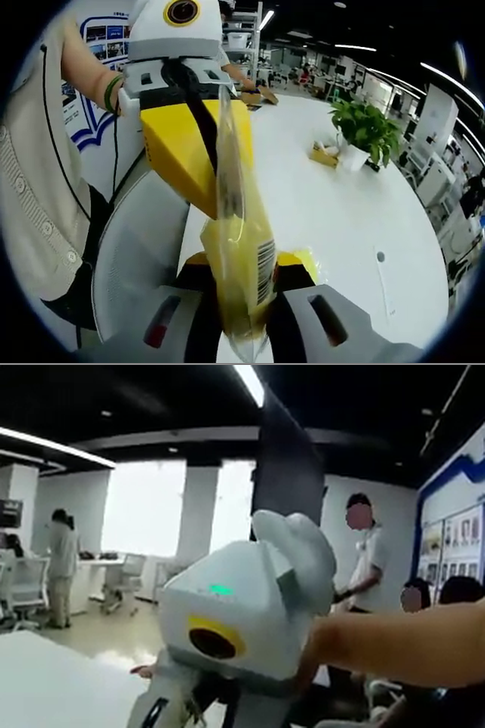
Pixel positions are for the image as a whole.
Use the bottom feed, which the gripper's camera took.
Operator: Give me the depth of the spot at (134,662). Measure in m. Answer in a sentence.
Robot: The spot at (134,662) sits 2.780 metres from the camera.
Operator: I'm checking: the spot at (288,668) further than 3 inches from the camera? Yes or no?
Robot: Yes
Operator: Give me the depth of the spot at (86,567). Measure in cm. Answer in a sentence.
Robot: Along the camera's viewing axis, the spot at (86,567) is 425.3 centimetres out.
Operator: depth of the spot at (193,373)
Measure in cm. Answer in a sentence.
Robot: The spot at (193,373) sits 288.2 centimetres from the camera.
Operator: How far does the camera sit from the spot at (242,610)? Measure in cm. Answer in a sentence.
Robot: Seen from the camera, the spot at (242,610) lies at a depth of 12.7 centimetres.
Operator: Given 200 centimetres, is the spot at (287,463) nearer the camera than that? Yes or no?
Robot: Yes
